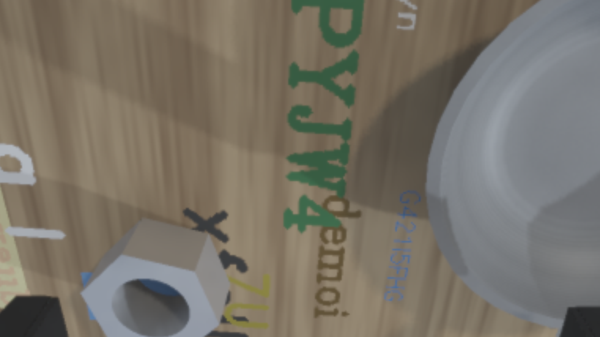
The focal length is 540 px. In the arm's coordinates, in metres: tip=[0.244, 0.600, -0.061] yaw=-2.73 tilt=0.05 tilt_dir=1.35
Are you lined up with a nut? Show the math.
Nut: pixel (148, 307)
Going straight down, the gripper lands at: (319, 230)
Gap right in the image: about -0.049 m
Gap up in the image: about -0.024 m
Image right, in the arm's axes = (cos(yaw), sin(yaw)) = (cos(-2.73), sin(-2.73)) = (-0.916, -0.400)
Image up, in the arm's axes = (-sin(yaw), cos(yaw)) = (0.400, -0.916)
Move = gap right * image right + gap up * image up = -0.049 * (-0.916, -0.400) + (-0.024) * (0.400, -0.916) = (0.035, 0.042) m
Target = tip + move = (0.244, 0.600) + (0.035, 0.042) = (0.279, 0.642) m
Length of the move = sqrt(0.035^2 + 0.042^2) = 0.055 m
Lined up (within 0.02 m)? 0.055 >= 0.02, so no
